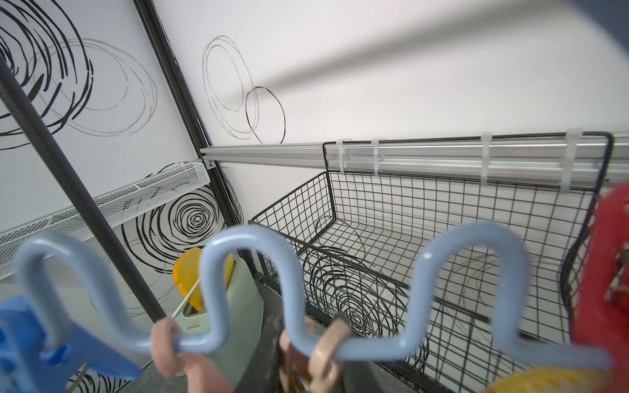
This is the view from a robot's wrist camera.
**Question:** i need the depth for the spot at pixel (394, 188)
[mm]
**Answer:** 311 millimetres

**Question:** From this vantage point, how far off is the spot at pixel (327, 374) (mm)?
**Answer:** 69 millimetres

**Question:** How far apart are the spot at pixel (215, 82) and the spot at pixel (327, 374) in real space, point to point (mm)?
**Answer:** 567 millimetres

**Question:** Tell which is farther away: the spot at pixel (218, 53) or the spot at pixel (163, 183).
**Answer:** the spot at pixel (163, 183)

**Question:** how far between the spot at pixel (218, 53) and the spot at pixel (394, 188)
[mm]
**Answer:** 424 millimetres

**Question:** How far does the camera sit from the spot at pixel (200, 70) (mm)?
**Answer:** 517 millimetres

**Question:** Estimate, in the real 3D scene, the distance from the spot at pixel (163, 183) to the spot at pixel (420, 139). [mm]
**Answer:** 597 millimetres

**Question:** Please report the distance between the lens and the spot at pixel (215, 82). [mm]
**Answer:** 502 millimetres

